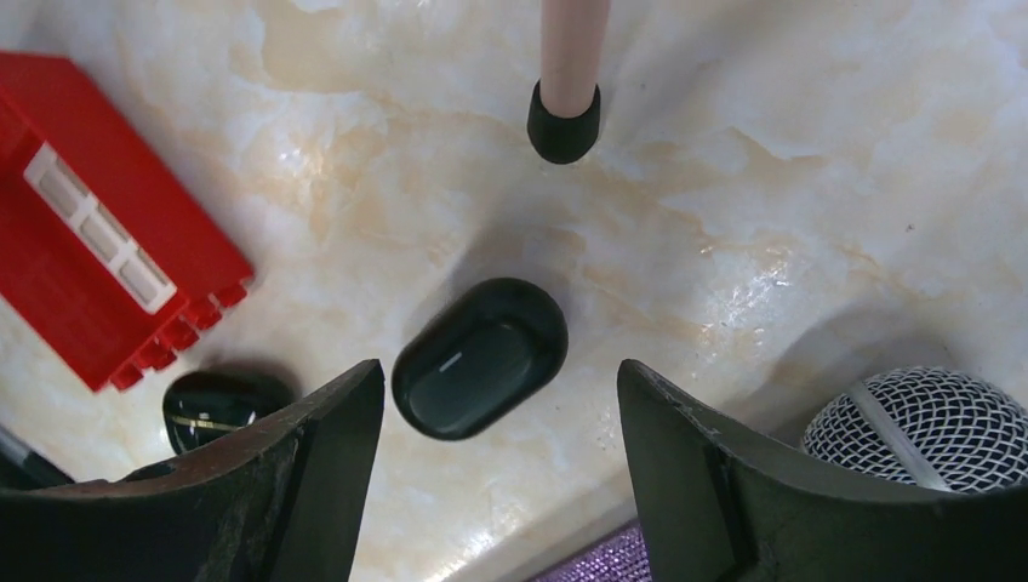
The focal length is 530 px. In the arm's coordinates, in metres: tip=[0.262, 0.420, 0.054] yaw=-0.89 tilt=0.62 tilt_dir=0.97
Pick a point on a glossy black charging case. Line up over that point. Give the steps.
Glossy black charging case: pixel (486, 352)
Where the gripper would land: (509, 350)
Gap right in the image ≈ -0.007 m
Gap up in the image ≈ -0.001 m
Image right, in the arm's axes = (cos(yaw), sin(yaw)) = (cos(-0.89), sin(-0.89)) = (0.629, -0.777)
Image up, in the arm's axes = (-sin(yaw), cos(yaw)) = (0.777, 0.629)
Move = gap right · image right + gap up · image up = -0.007 · (0.629, -0.777) + (-0.001) · (0.777, 0.629) = (-0.005, 0.005) m
Target = tip + move = (0.262, 0.420) + (-0.005, 0.005) = (0.257, 0.425) m
Length of the move = √((-0.005)² + 0.005²) = 0.007 m
Lined up before the move (within 0.02 m)? 0.007 < 0.02, so yes
